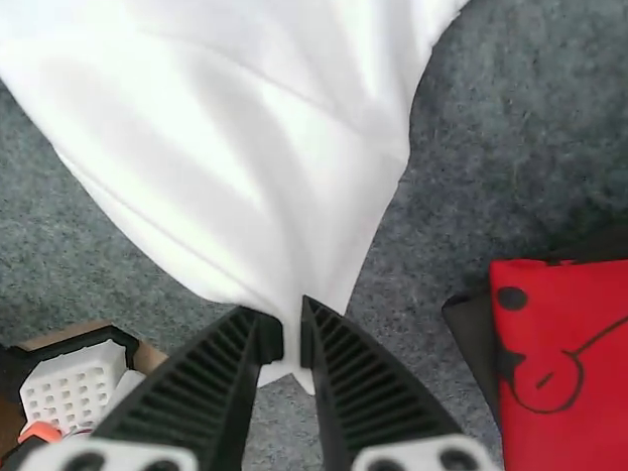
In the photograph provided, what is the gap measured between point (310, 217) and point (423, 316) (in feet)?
0.308

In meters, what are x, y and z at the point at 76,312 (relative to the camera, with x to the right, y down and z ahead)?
(-0.119, 0.038, 0.232)

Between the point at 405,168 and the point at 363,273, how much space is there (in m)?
0.053

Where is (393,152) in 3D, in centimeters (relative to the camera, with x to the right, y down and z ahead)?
(2.8, -2.9, 15.9)

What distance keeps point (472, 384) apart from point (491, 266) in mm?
102

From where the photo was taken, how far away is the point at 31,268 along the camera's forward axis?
0.725ft

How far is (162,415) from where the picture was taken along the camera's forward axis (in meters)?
0.085

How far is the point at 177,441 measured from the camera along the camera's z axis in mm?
80

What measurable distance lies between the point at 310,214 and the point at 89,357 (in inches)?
6.02

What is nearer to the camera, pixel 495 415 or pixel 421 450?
pixel 421 450

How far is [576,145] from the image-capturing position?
17.5 centimetres

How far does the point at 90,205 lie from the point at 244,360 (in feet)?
0.440

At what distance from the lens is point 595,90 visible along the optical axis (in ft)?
0.542

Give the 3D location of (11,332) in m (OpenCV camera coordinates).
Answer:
(-0.158, 0.051, 0.242)

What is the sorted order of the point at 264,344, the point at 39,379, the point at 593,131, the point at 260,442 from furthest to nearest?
the point at 260,442 > the point at 39,379 > the point at 593,131 > the point at 264,344

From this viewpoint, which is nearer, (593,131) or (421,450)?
(421,450)

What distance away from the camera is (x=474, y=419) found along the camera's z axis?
0.823ft

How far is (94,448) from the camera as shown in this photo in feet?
0.239

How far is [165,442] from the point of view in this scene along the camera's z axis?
0.080 metres

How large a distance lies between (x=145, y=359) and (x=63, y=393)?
0.043m

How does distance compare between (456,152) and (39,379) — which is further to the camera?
(39,379)

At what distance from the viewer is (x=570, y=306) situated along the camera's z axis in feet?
0.511

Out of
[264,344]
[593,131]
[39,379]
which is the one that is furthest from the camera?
[39,379]
